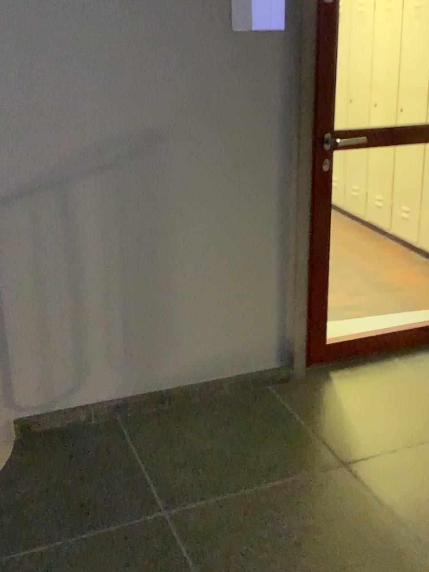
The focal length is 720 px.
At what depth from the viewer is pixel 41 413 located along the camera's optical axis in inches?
114

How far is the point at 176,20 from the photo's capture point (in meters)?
2.57

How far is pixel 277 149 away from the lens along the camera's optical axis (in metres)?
2.88

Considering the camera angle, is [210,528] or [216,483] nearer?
[210,528]

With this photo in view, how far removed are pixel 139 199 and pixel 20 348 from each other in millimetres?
720

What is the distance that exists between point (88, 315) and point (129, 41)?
1.04 meters

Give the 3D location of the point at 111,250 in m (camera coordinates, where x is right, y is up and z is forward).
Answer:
(-0.39, 0.14, 2.76)

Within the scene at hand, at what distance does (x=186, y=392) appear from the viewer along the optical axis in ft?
10.2

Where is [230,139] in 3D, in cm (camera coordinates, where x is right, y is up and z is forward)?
(6, 57, 278)

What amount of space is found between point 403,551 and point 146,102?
175cm

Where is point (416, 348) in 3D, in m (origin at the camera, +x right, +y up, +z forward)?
(0.99, -0.31, 3.48)

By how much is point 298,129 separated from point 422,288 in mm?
1859

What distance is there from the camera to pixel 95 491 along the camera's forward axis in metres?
2.49

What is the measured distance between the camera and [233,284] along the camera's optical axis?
9.83ft

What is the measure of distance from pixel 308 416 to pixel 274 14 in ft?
5.22

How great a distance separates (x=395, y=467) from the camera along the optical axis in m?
2.56

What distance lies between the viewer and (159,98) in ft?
8.64

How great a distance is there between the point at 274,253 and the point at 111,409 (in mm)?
930

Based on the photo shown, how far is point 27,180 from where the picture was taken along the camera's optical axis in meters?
2.56
